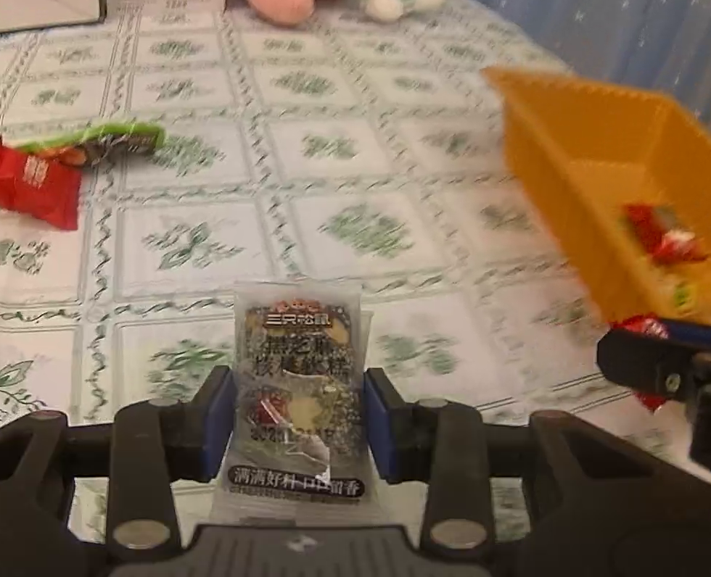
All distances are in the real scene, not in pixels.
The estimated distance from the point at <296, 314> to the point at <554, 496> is 9.7 cm.
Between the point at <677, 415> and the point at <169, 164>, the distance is 34.2 cm.
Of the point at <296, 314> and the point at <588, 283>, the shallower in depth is the point at <296, 314>.
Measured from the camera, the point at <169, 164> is 32.7 cm away.
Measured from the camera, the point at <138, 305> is 24.9 cm away.
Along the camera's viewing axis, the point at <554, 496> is 7.5 cm out.
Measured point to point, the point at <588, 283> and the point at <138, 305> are 25.1 cm apart.
